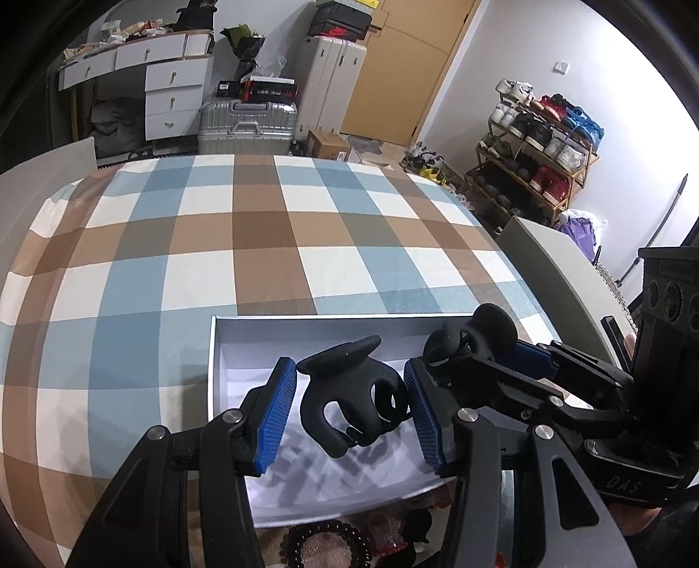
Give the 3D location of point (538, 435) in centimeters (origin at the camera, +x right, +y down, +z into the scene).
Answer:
(5.9, 4.3, 6.1)

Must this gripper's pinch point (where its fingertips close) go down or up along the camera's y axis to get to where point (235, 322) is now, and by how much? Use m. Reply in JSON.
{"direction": "up", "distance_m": 0.023}

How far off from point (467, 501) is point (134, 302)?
24.0cm

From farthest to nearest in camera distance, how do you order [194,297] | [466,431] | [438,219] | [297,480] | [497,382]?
[438,219]
[194,297]
[297,480]
[497,382]
[466,431]

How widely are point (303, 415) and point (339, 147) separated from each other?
1.38 metres

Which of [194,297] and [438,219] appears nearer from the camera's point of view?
[194,297]

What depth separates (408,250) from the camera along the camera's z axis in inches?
12.29

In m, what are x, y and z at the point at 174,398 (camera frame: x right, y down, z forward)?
(-0.115, 0.065, 0.139)

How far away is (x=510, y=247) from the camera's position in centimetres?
43.4

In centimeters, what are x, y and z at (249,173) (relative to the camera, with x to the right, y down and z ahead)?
(-13.9, -17.4, 32.7)

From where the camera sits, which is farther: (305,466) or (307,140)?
(307,140)

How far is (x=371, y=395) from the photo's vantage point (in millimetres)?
113

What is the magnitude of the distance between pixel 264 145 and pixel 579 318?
135.4cm

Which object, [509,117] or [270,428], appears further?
[509,117]

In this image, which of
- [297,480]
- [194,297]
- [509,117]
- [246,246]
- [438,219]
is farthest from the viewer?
[509,117]

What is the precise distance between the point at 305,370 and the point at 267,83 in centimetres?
130.9

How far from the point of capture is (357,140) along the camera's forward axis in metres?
1.87

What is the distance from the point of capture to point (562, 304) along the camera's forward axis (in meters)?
0.34

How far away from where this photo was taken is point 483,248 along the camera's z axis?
386mm

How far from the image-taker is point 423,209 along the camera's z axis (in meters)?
0.40

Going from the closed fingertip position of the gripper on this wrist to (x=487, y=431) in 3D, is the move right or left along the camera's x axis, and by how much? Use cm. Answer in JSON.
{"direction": "right", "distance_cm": 4.2}

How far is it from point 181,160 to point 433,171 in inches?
62.15

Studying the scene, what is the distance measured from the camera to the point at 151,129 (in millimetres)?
936

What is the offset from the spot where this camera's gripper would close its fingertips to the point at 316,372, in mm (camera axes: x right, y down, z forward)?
(-13, -7, -31)

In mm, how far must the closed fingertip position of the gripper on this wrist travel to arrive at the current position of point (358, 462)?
73

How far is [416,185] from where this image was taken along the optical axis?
0.46 m

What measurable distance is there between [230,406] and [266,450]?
97 millimetres
